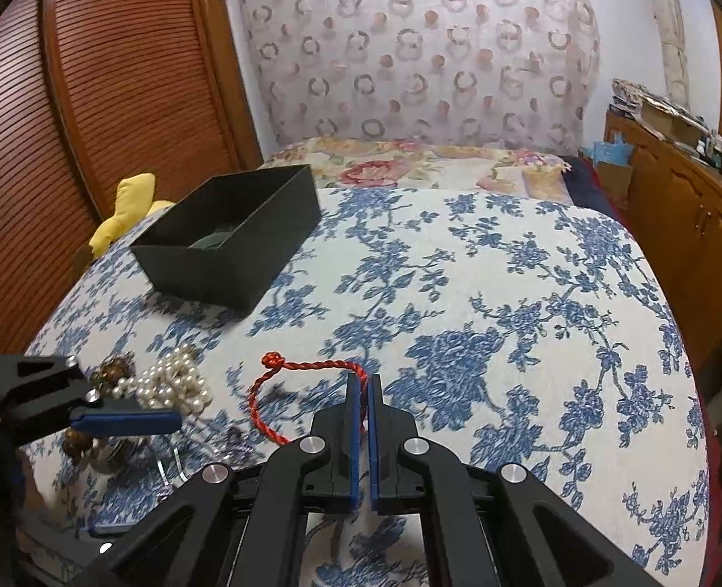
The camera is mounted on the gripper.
- Pixel (276, 529) — depth? Answer in cm.
= 4.8
- Pick the nearer of pixel (601, 184) and pixel (402, 69).
= pixel (601, 184)
- Let me check the distance from pixel (402, 69) to pixel (189, 116). Answer in cm.
= 133.4
- Is pixel (395, 526) less than 20 cm away from where the picture was taken? Reply YES or NO.
= YES
- I want the one farther from the camera, pixel (461, 113) or pixel (189, 116).
= pixel (461, 113)
- what is distance of pixel (515, 442) to the camera
Answer in cm.
= 11.9
- Tell me how far it is between pixel (461, 113) and pixel (601, 184). Answer in cm.
= 110.4
